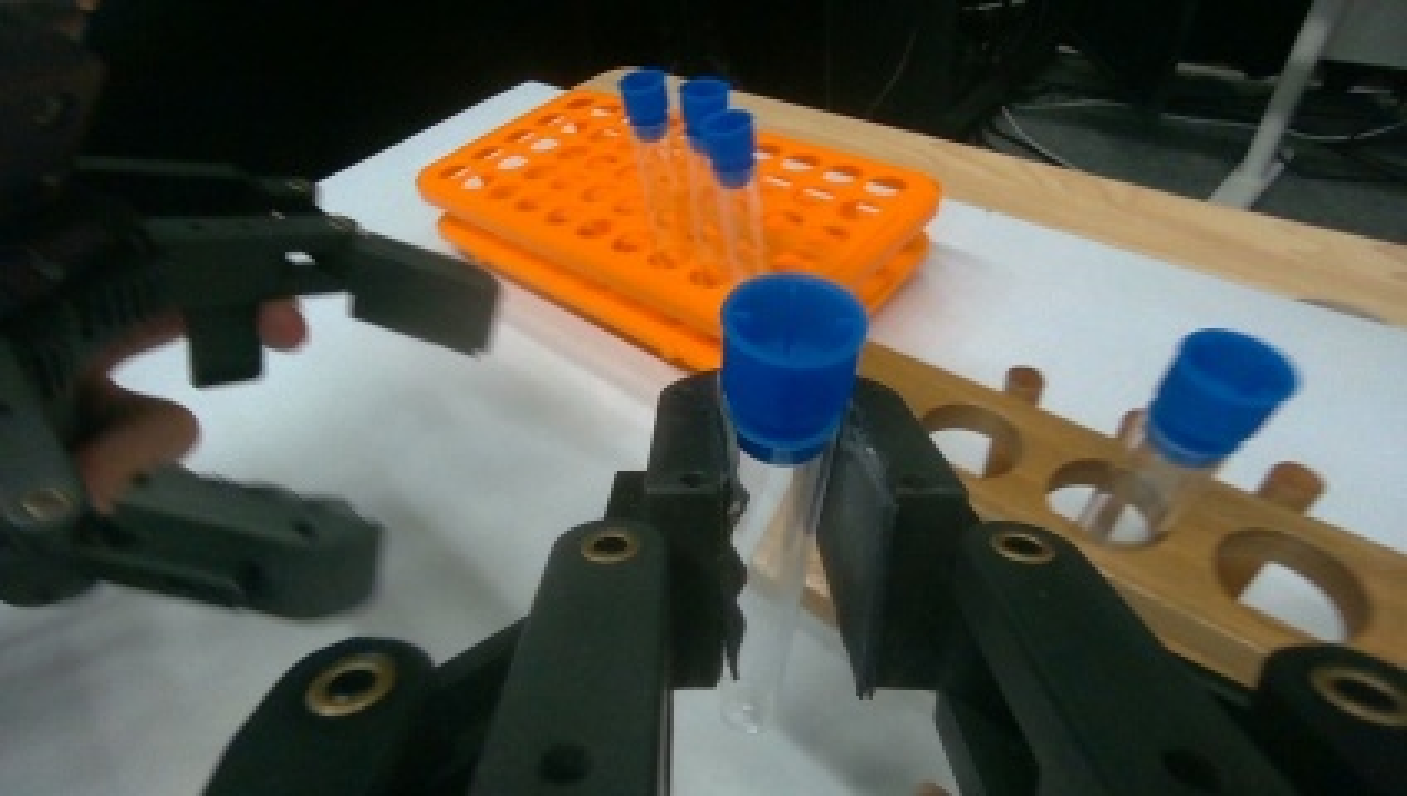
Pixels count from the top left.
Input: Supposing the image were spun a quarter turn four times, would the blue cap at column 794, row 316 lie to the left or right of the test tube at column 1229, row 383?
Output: Left.
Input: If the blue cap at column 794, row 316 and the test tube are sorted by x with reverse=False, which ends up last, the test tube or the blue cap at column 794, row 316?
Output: The test tube.
